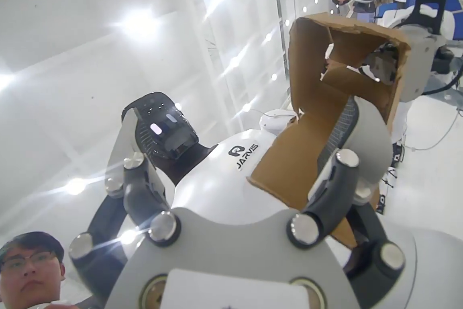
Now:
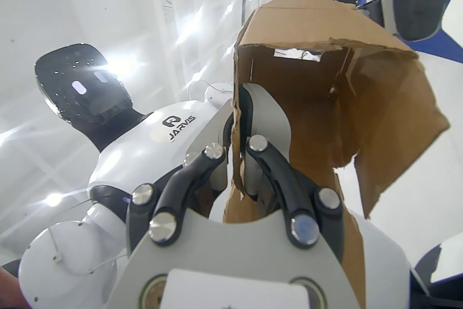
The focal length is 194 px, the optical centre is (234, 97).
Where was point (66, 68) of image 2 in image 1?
[144, 114]
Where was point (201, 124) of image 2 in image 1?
[264, 151]
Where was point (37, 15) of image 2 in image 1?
[110, 74]
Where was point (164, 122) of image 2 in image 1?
[230, 152]
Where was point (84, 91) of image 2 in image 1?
[159, 131]
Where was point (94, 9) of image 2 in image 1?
[152, 61]
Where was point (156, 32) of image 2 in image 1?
[204, 72]
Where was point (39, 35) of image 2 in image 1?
[112, 90]
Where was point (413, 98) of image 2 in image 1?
moved
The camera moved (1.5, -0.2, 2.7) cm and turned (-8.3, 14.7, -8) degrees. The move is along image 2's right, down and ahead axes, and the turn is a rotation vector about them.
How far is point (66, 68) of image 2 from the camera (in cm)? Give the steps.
In image 1: (144, 114)
Lens distortion: too large to triangulate
Estimated depth ≈ 39.2 cm
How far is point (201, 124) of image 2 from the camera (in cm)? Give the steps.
In image 1: (264, 151)
Lens distortion: small
With the camera's turn undone = (264, 151) rotated by (8.3, -14.7, 8) degrees = (208, 122)
Parallax in x = 208 − 201 = 7 px, too small to triangulate
Estimated depth ≈ 39.0 cm
